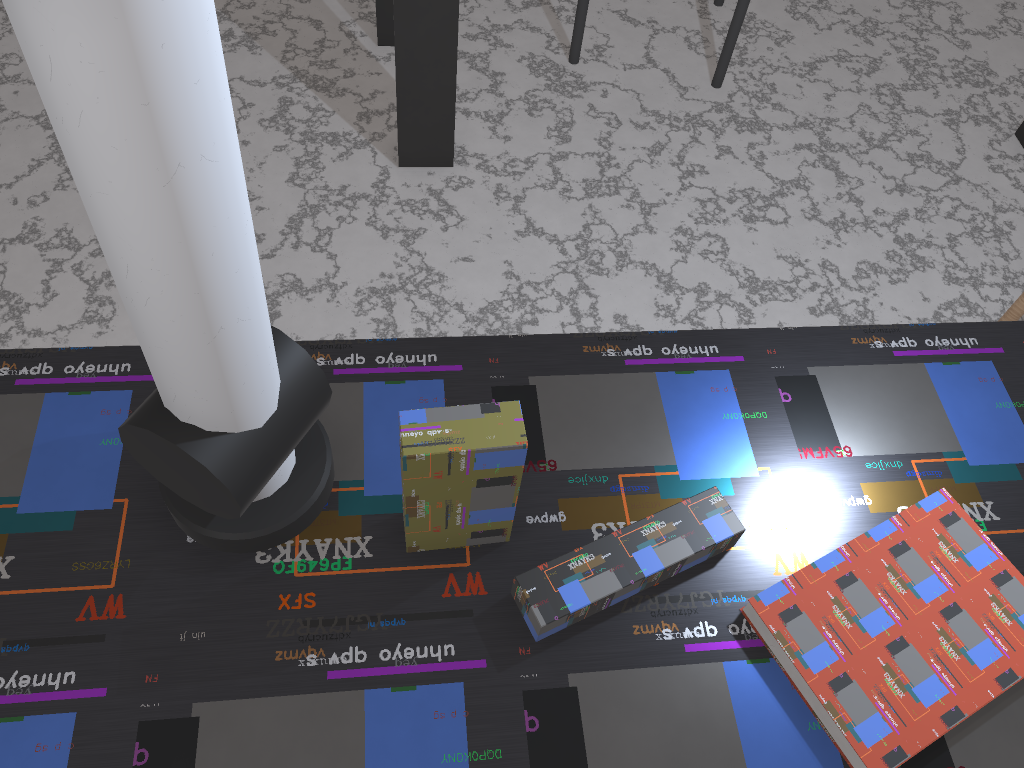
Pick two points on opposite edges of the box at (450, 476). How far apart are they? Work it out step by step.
Physical size: about 9.0 cm
Opposite edges: (401, 481), (522, 471)
Size in pixels = sqrt((522 - 401)^2 + (481 - 471)^2) = 121 px
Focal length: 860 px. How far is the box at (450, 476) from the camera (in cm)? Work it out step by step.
Distance from the camera = focal length * physical size / size in pixels = 860 * 9.0 / 121 = 64.0 cm
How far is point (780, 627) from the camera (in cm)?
70.3
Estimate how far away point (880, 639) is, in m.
0.704
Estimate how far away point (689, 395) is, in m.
0.854
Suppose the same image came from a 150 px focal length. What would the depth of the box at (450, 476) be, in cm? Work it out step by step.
Distance from the camera = focal length * physical size / size in pixels = 150 * 9.0 / 121 = 11.2 cm
